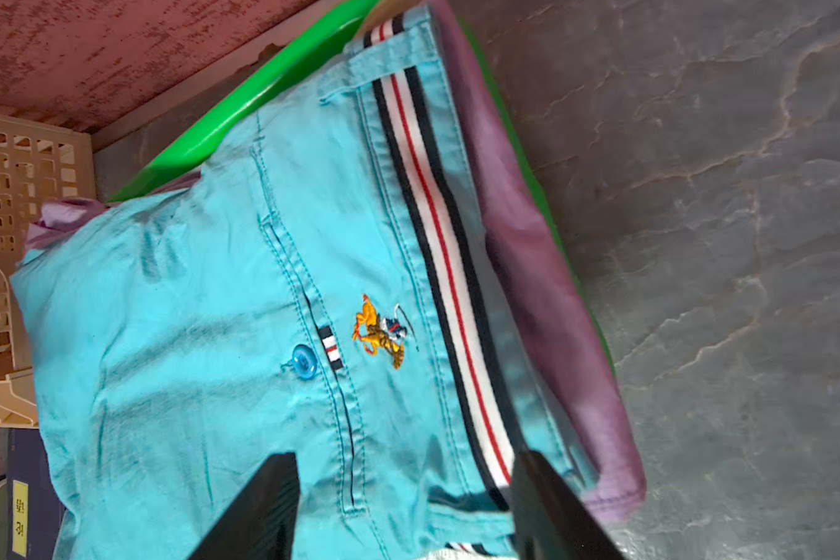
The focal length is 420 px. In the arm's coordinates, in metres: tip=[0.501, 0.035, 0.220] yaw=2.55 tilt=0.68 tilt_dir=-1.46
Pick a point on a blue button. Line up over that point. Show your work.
Blue button: at (304, 360)
Spot straight below the gripper: (486, 395)
Offset right in the image ~ -0.097 m
Offset up in the image ~ 0.000 m
Image right, in the arm's axes = (cos(yaw), sin(yaw)) = (cos(2.55), sin(2.55)) = (-0.830, 0.558)
Image up, in the arm's axes = (-sin(yaw), cos(yaw)) = (-0.558, -0.830)
Move = offset right * image right + offset up * image up = -0.097 * (-0.830, 0.558) + 0.000 * (-0.558, -0.830) = (0.081, -0.054) m
New position = tip + move = (0.501, 0.035) + (0.081, -0.054) = (0.582, -0.019) m
Distance to move = sqrt(0.081**2 + (-0.054)**2) = 0.097 m
Lined up before moving (within 0.02 m)? 0.097 >= 0.02, so no
